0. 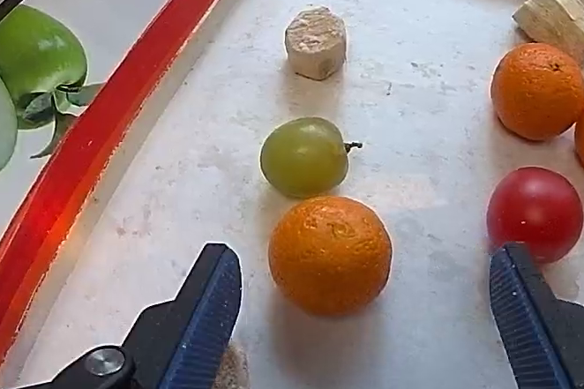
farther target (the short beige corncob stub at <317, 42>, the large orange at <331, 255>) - The short beige corncob stub.
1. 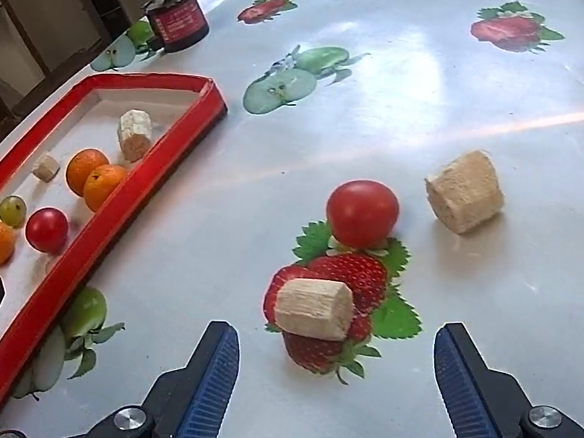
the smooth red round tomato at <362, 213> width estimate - 0.033 m.
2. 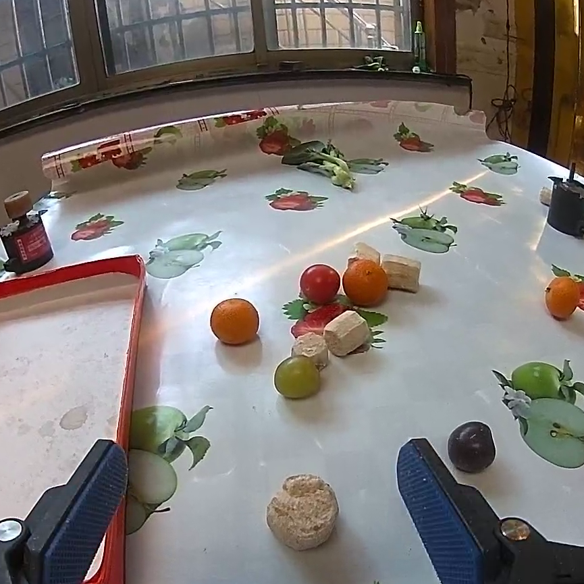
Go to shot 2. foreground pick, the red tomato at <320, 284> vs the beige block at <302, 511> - The beige block.
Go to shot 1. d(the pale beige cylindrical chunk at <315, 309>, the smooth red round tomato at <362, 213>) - 0.049 m.
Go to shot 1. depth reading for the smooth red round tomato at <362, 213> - 0.199 m.
